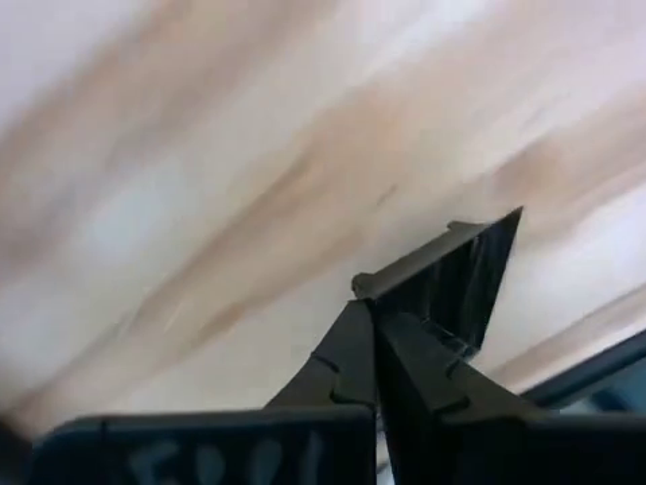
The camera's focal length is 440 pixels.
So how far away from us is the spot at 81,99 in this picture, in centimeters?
11.8 centimeters
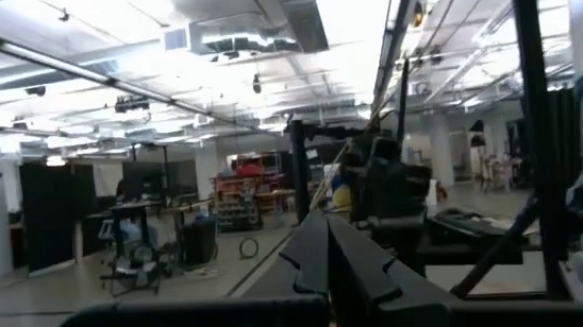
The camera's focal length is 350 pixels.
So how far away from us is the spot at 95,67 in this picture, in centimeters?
398.9 centimeters
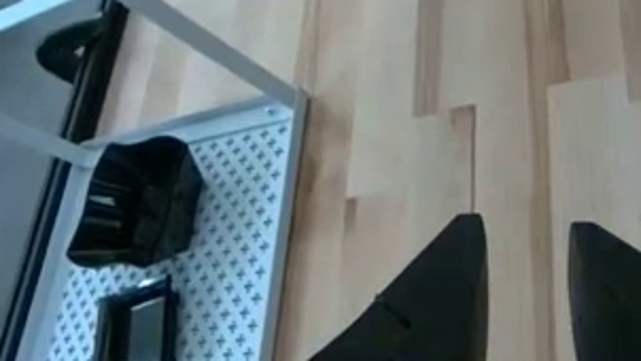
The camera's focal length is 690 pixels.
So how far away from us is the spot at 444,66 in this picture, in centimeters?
40.4 centimeters
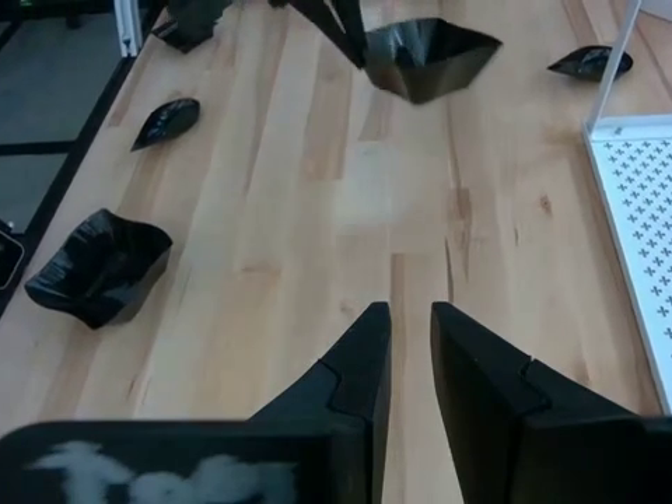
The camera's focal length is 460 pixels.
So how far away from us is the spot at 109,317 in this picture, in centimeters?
33.4 centimeters
